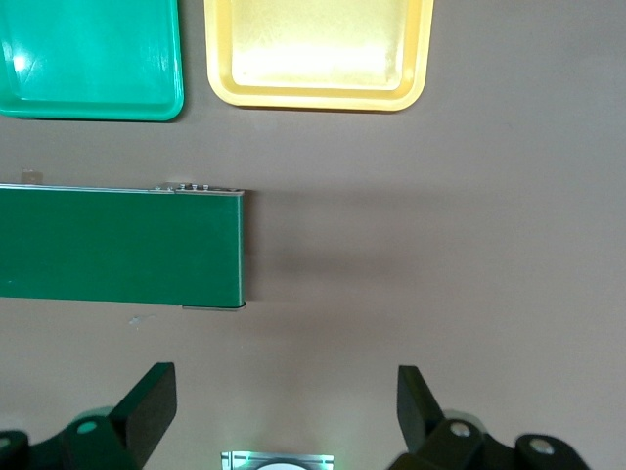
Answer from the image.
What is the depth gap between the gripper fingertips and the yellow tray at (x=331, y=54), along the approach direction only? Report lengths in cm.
34.1 cm ahead.
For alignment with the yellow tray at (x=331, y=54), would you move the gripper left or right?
Should be right.
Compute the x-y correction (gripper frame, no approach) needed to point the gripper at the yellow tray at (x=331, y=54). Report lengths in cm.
It's 3.4 cm right and 25.1 cm up.
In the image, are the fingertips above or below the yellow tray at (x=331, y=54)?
The fingertips appear below the yellow tray at (x=331, y=54) in the image.
